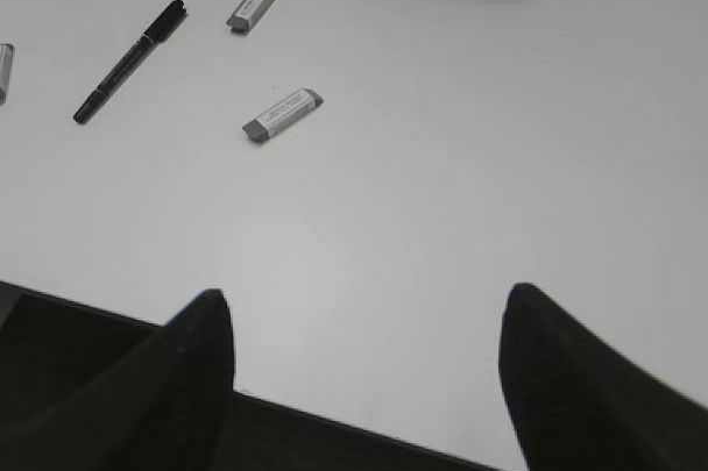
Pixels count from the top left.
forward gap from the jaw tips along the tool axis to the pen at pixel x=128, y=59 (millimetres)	364
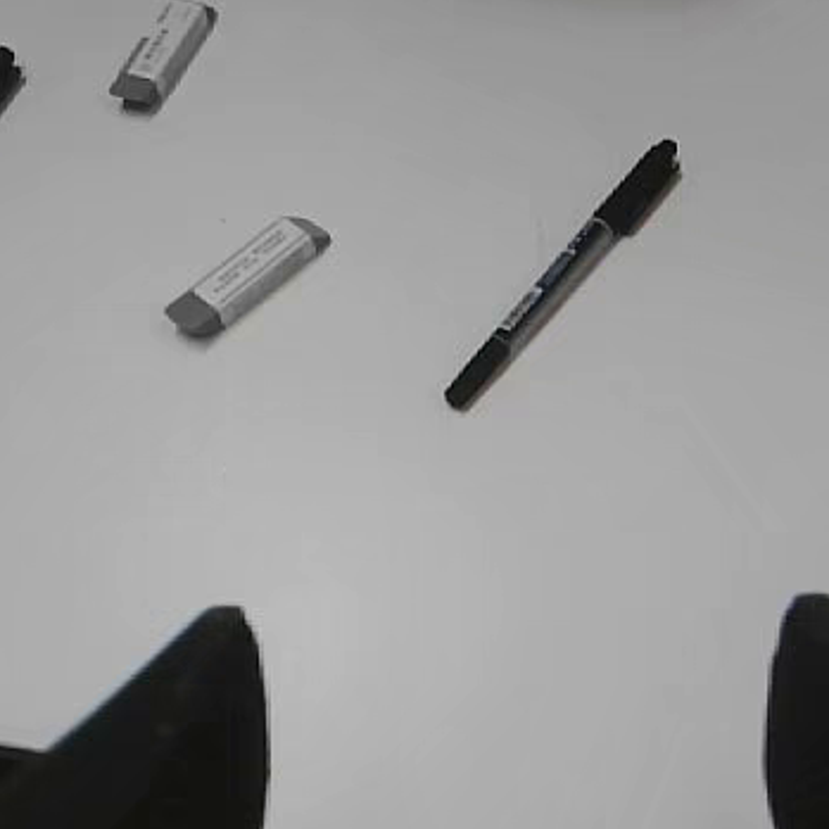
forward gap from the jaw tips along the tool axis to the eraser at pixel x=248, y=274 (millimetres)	299
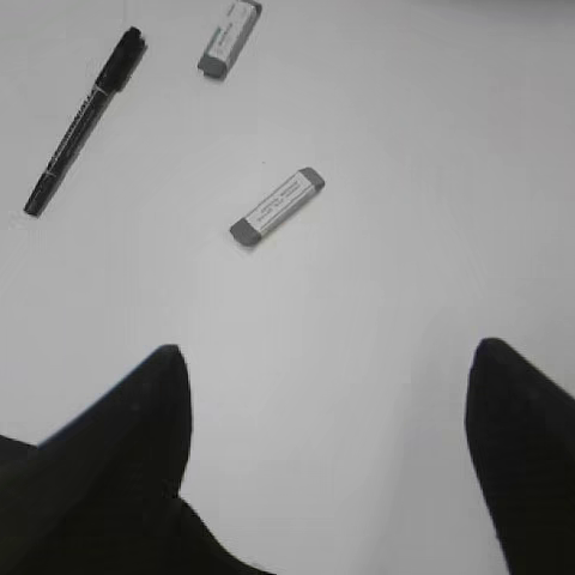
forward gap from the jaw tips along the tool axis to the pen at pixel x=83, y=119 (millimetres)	280
